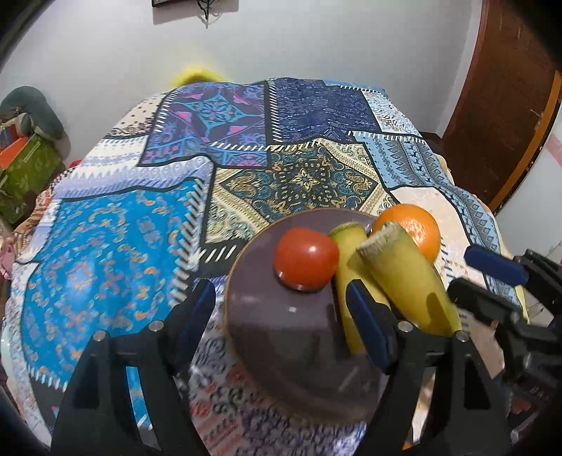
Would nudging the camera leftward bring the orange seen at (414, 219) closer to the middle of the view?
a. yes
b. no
b. no
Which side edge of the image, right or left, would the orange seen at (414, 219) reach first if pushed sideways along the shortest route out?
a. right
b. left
a. right
